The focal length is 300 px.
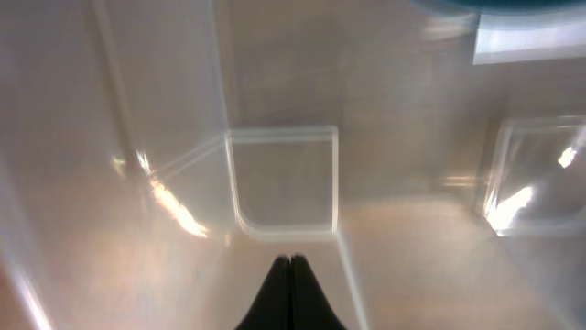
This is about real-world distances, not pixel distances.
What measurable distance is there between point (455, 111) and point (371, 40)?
0.068 meters

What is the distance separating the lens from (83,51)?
0.179 metres

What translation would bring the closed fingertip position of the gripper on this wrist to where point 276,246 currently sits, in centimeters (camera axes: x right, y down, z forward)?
(-1.3, 2.6, 12.8)

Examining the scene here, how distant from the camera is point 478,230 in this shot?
21.1cm

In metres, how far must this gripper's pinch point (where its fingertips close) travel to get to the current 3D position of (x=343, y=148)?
0.113

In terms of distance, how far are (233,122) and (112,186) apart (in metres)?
0.102

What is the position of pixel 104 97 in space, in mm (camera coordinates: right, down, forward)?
(-121, -43, 188)

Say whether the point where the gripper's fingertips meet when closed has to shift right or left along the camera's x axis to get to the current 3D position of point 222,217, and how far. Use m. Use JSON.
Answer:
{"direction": "left", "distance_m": 0.052}

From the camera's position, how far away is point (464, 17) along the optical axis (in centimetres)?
16.3

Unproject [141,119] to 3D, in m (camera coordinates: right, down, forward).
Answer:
(-0.099, -0.030, 0.192)

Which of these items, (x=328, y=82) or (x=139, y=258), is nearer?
(x=328, y=82)

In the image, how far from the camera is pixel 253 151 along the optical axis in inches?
7.76

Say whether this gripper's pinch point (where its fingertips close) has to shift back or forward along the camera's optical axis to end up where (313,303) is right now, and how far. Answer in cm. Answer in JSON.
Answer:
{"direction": "back", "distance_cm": 3.2}

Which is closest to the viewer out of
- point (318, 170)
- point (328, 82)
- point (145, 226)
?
point (328, 82)

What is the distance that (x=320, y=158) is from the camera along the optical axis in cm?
19.6

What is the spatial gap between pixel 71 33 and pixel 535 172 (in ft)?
0.995

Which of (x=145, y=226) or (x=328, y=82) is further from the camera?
(x=145, y=226)

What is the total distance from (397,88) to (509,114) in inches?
2.81

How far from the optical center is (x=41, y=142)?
0.659 feet

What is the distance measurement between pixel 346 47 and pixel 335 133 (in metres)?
0.051

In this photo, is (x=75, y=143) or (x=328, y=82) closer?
(x=328, y=82)

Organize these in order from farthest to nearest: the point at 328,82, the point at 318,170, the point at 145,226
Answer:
the point at 145,226 → the point at 318,170 → the point at 328,82

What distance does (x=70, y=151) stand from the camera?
7.97 inches

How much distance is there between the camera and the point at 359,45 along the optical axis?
171mm

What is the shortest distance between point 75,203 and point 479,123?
28.4cm

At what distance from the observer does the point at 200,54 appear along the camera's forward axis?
176 millimetres

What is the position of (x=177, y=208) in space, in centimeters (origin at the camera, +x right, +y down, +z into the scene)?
(-8.5, 3.1, 21.5)
